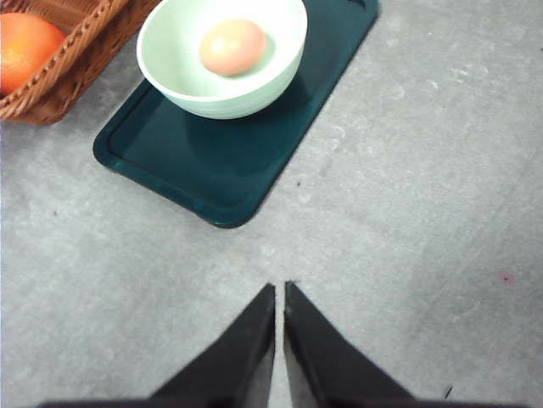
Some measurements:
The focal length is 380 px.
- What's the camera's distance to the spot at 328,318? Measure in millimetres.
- About 263 mm.
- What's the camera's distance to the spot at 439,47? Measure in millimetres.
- About 342 mm.
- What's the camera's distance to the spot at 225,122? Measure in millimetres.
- About 336 mm.
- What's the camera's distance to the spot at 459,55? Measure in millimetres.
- About 335 mm.
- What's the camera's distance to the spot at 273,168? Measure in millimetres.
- About 307 mm.
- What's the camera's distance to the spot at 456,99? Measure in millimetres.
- About 319 mm.
